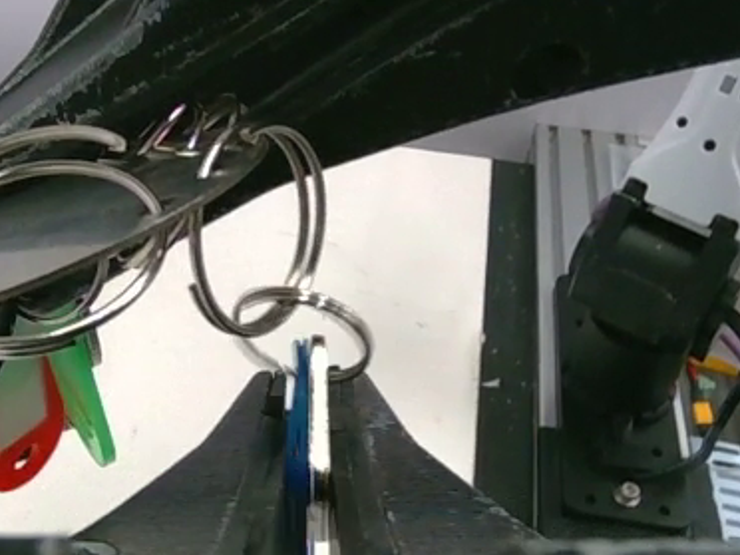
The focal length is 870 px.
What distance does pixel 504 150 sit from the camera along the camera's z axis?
0.747 m

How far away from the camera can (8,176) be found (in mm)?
100

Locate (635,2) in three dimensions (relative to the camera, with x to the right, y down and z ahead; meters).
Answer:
(0.031, -0.032, 0.103)

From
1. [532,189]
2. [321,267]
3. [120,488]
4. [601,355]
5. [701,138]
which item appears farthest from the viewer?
[532,189]

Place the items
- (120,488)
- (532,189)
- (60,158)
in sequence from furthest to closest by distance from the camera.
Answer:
(532,189) → (120,488) → (60,158)

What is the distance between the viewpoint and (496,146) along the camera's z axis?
74.5 centimetres

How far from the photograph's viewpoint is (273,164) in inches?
4.38

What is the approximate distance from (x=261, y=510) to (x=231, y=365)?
1.493 ft

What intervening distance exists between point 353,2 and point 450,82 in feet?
0.053

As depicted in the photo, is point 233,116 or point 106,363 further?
point 106,363

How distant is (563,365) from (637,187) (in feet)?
0.478

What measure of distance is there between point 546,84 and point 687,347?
401 mm

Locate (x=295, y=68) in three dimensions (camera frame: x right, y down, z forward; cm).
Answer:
(-0.9, -2.5, 10.4)

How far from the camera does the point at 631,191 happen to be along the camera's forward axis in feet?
1.434

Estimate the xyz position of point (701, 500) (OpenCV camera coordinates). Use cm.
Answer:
(18.4, 12.4, 48.9)

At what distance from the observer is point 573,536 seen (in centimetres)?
46.8

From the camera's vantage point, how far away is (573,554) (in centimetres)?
3.3

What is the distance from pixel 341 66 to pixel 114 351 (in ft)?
1.509

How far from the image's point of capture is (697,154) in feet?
1.365

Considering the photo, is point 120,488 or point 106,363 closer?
point 120,488

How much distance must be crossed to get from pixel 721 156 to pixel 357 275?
0.263m

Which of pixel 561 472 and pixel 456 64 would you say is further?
pixel 561 472

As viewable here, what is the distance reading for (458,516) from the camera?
84mm
